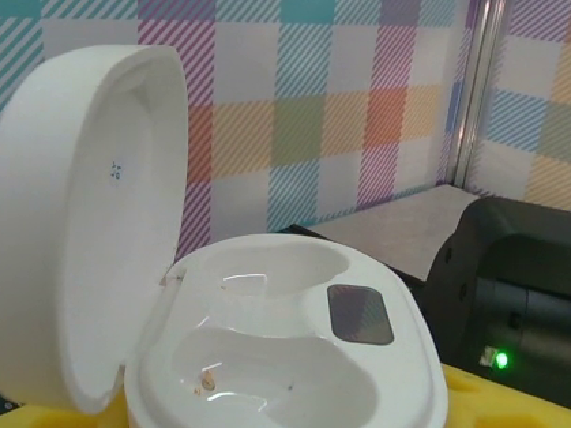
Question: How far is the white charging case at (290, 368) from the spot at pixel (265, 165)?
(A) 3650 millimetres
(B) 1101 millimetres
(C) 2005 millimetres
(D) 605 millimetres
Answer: D

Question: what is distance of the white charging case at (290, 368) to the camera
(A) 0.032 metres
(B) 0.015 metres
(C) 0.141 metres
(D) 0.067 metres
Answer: D

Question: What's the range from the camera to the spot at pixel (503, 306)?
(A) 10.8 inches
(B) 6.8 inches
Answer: B

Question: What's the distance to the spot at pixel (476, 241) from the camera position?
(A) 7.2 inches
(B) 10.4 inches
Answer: A

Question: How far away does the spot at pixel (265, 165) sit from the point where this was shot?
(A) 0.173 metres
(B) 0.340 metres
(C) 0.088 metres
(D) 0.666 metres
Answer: D

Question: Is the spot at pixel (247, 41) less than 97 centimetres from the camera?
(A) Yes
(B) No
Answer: A

